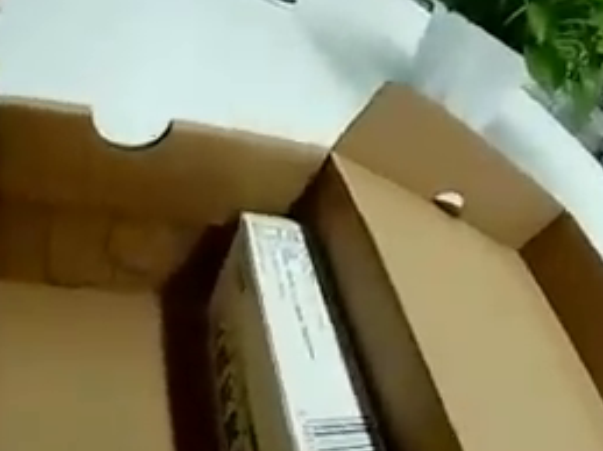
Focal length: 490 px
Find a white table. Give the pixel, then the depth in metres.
(150, 29), 0.457 meters
